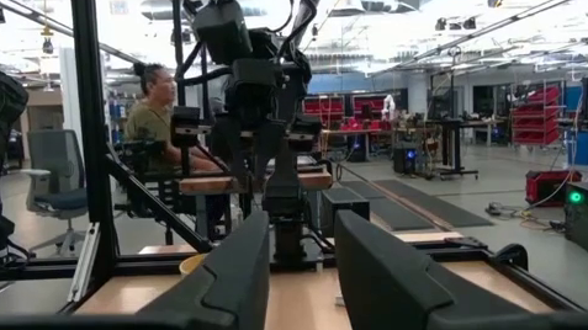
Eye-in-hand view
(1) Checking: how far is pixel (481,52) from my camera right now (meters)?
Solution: 5.663 meters
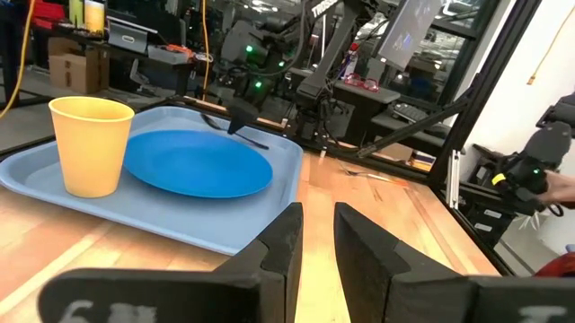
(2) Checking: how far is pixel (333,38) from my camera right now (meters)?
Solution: 0.650 meters
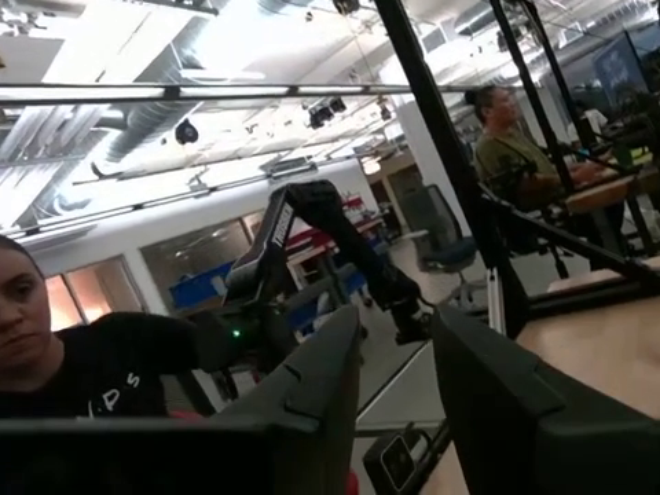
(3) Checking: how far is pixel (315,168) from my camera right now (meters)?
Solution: 5.136 meters
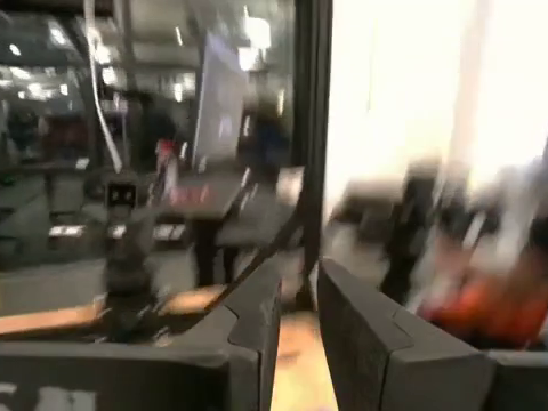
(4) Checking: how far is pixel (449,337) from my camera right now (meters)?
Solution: 0.062 meters
